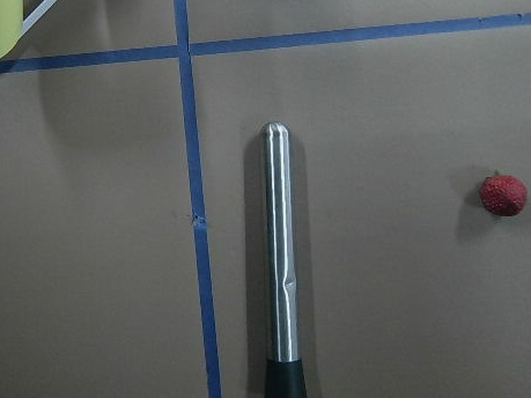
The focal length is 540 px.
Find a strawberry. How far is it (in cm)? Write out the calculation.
Pixel: (502, 193)
Edges: (498, 216), (506, 175)
Apparent size = √((506 − 498)² + (216 − 175)²) = 42 px
True size ≈ 3.0 cm
Depth = focal length × true size / apparent size = 540 × 3.0 / 42 = 38.6 cm
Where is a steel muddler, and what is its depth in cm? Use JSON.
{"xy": [278, 238], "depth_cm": 39.4}
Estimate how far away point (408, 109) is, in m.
0.417
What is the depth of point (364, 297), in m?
0.408
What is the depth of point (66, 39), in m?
0.425
